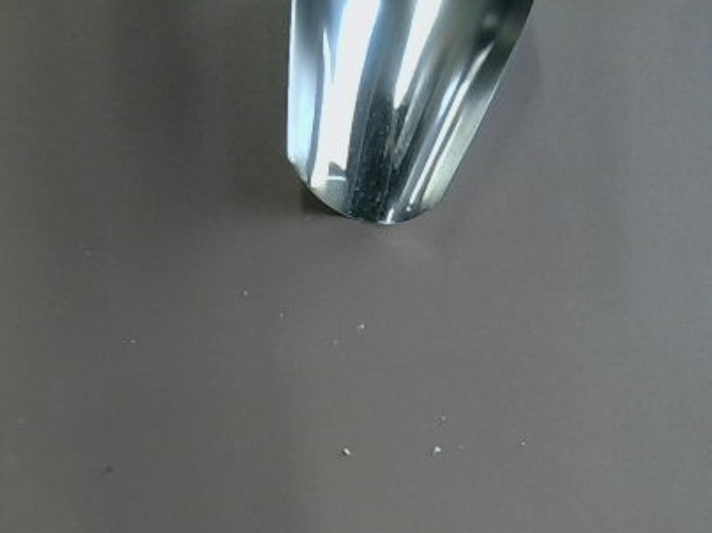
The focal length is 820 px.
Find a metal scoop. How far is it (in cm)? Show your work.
Position in the image: (398, 82)
Endpoints: (287, 96), (493, 96)
Apparent size = 493 - 287 = 206 px
True size ≈ 8.4 cm
Depth = focal length × true size / apparent size = 820 × 8.4 / 206 = 33.4 cm
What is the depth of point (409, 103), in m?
0.336
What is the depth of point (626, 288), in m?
0.357
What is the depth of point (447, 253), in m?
0.359
